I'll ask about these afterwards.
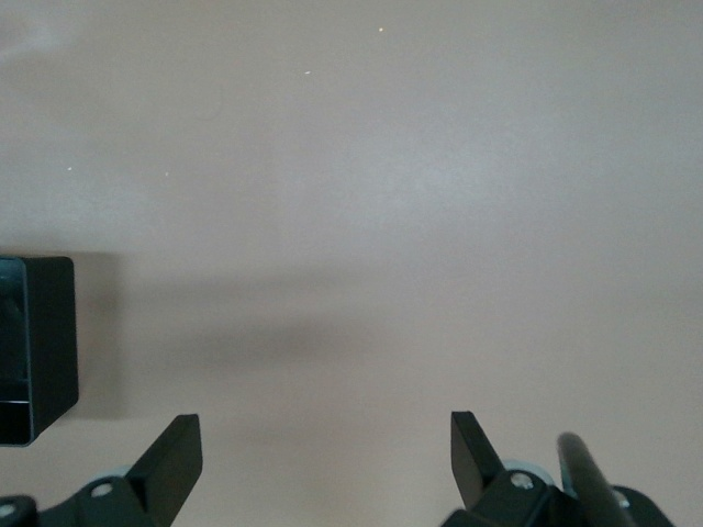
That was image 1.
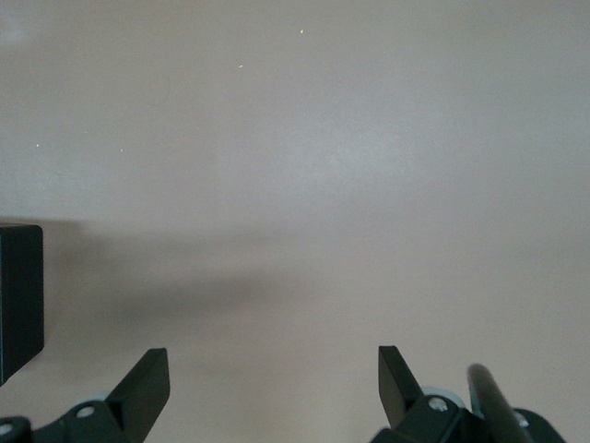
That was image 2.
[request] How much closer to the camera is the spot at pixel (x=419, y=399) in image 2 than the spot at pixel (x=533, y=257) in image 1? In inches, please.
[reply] 19.1 inches.
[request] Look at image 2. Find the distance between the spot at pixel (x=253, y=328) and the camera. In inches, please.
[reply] Approximately 24.5 inches.
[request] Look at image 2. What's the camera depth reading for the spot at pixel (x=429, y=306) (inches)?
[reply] Approximately 24.6 inches.
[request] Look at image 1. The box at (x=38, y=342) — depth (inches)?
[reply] Approximately 20.6 inches.
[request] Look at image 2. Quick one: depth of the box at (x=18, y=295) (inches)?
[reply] Approximately 20.9 inches.
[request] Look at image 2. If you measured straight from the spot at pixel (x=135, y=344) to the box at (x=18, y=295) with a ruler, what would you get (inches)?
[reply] Approximately 7.5 inches.
